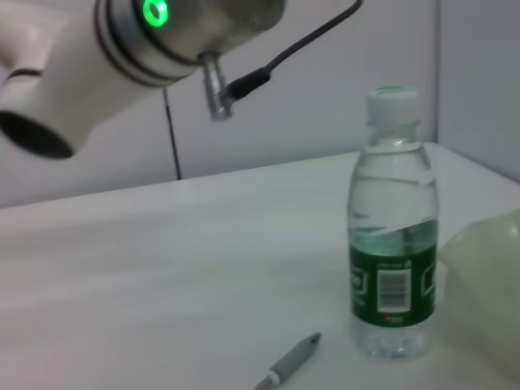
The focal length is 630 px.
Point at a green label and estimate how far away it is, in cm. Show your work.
Position in the image: (392, 287)
Endpoints: (351, 288), (434, 286)
Size in the image = √((434 − 351)² + (288 − 286)²) = 83 px
True size ≈ 5.5 cm
Distance = focal length × true size ÷ size in the image = 630 × 5.5 ÷ 83 = 41.7 cm
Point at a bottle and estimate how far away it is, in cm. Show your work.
Position in the image: (392, 202)
Endpoints: (393, 87), (393, 359)
Size in the image = 359 − 87 = 272 px
True size ≈ 17.9 cm
Distance = focal length × true size ÷ size in the image = 630 × 17.9 ÷ 272 = 41.5 cm
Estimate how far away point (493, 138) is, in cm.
75.9
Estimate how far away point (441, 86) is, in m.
0.843
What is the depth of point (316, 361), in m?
0.435
